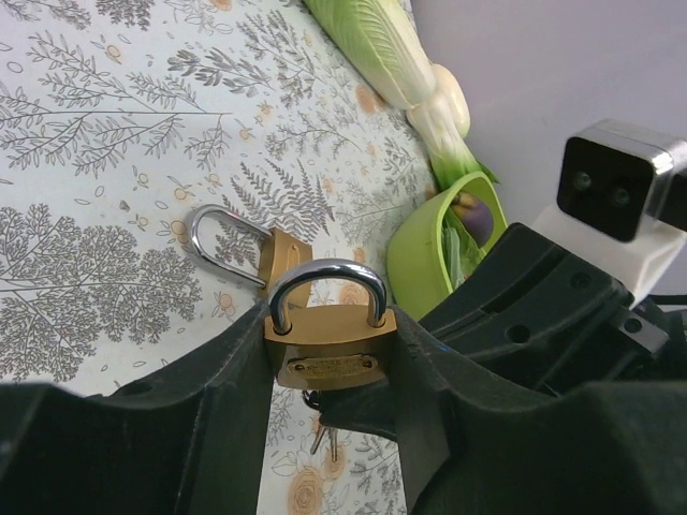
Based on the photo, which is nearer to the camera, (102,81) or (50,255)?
(50,255)

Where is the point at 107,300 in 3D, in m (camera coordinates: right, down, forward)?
(-0.127, 0.022, 0.234)

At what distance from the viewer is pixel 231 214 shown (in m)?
0.301

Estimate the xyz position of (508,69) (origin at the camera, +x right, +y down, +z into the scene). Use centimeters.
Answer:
(28.4, -31.5, 68.4)

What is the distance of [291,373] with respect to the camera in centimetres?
12.2

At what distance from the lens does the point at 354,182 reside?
46.5cm

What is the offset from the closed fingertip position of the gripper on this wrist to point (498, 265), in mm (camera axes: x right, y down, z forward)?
(74, -16, 36)

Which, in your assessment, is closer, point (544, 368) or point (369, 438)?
point (544, 368)

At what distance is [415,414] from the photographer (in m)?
0.097

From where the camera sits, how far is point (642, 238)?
0.178 meters

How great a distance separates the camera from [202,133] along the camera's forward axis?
0.309 meters

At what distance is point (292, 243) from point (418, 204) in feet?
0.972

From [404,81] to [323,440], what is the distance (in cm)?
41.7

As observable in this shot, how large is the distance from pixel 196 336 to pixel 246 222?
0.090 meters

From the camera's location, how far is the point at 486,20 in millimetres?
693

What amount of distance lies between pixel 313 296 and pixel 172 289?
0.454 ft

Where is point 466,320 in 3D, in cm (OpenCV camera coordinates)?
(5.4, 2.4, 17.2)

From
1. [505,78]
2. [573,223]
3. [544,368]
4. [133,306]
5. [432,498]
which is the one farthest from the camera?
[505,78]

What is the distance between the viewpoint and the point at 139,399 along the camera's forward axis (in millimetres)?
66

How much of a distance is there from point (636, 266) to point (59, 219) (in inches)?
10.96

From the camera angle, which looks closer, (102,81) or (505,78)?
(102,81)

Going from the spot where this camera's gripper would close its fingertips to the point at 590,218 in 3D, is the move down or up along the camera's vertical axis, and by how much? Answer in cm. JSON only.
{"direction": "up", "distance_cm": 3.8}

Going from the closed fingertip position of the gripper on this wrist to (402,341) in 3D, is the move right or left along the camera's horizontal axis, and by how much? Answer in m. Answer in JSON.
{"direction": "right", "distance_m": 0.019}

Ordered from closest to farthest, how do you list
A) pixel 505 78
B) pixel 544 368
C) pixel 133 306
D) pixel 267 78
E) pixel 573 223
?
pixel 544 368 < pixel 573 223 < pixel 133 306 < pixel 267 78 < pixel 505 78

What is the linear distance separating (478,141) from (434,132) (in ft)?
0.534

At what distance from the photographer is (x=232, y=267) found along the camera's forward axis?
297 mm

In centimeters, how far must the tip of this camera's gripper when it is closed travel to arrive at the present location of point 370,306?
3.8
